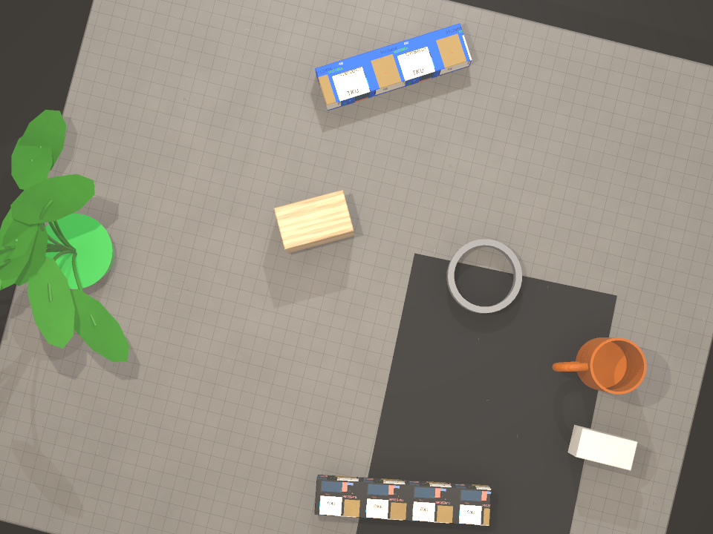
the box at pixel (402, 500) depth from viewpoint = 1.48 metres
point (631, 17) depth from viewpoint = 2.23 metres
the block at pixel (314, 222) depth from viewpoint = 1.47 metres
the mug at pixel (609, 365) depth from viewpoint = 1.52 metres
